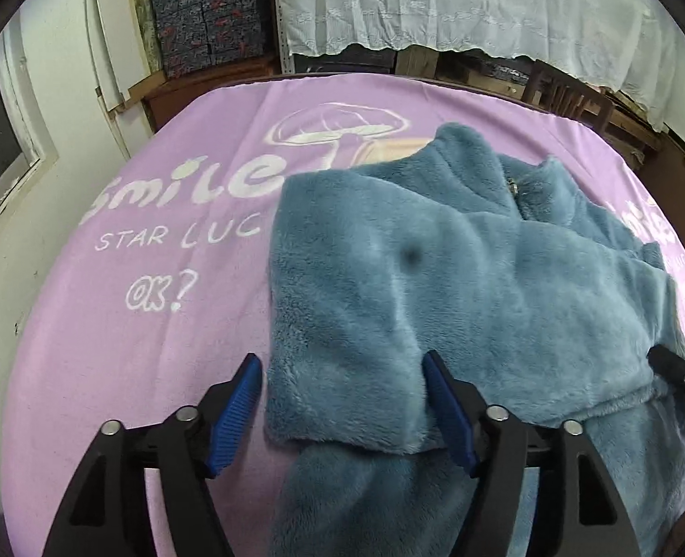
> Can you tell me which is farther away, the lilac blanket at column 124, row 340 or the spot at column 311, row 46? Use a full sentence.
Of the two, the lilac blanket at column 124, row 340 and the spot at column 311, row 46, the farther is the spot at column 311, row 46.
